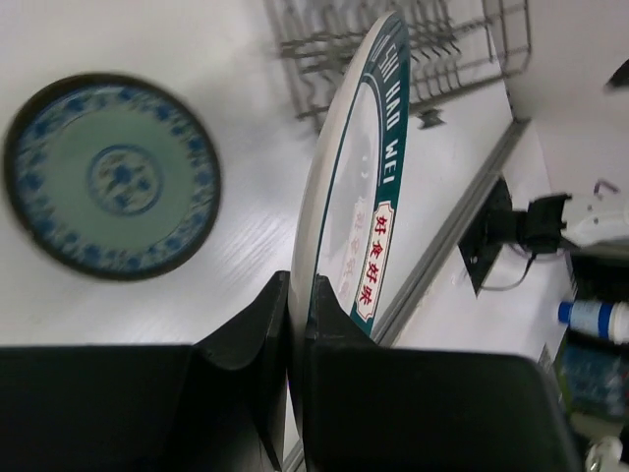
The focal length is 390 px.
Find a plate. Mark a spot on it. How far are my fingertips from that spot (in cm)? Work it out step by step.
Where the fingertips would meet: pixel (298, 282), depth ≈ 14.9 cm
Plate: pixel (112, 172), depth ≈ 28.3 cm
Ahead = object depth − fingertip depth = 28.3 − 14.9 = 13.4 cm
Right of the fingertips ≈ -14.3 cm
Down from the fingertips ≈ -6.6 cm
Straight-line distance = √(ahead² + right² + down²) = √(13.4² + (-14.3)² + (-6.6)²) = 20.7 cm
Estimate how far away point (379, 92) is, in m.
0.187
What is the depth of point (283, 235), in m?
0.402
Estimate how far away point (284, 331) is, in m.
0.099
